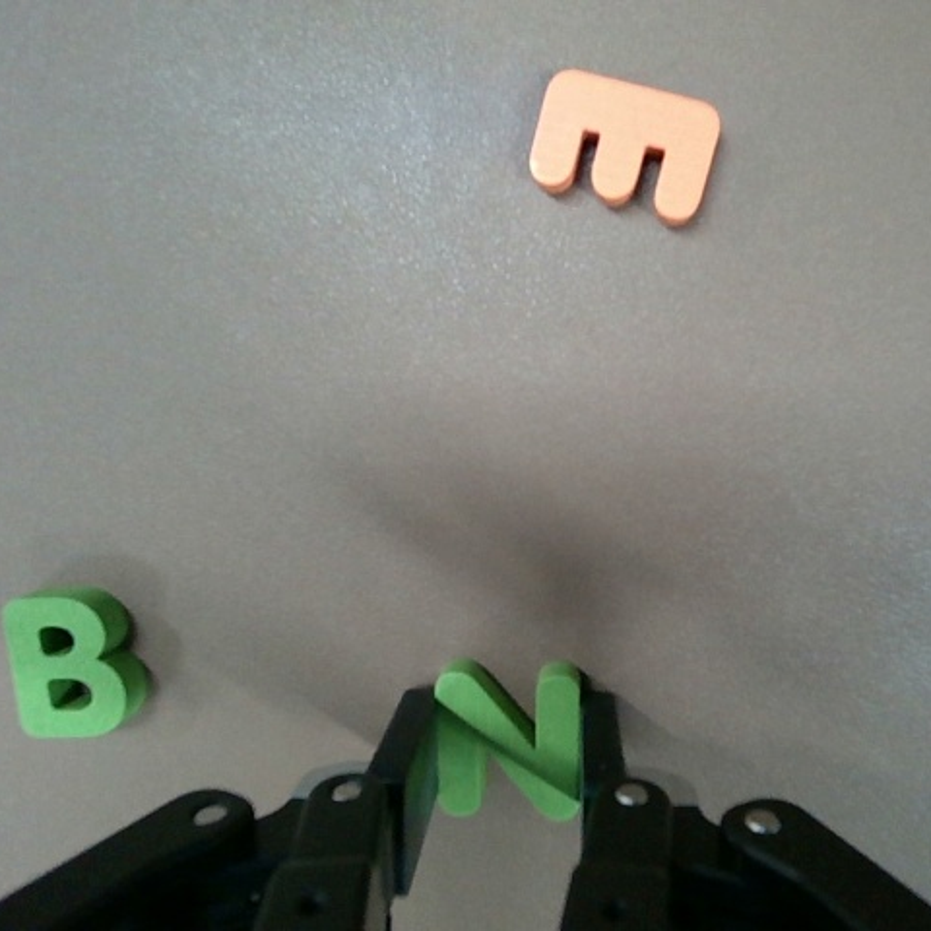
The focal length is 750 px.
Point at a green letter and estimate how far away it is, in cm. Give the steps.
Location: (80, 687)
Opposite edges: (65, 589), (89, 736)
Apparent size = sqrt((89 - 65)^2 + (736 - 589)^2) = 149 px
True size: about 3.2 cm
Distance from the camera = focal length * true size / apparent size = 750 * 3.2 / 149 = 16.1 cm
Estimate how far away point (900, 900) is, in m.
0.093
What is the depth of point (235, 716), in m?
0.164
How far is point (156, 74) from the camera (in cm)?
14.3
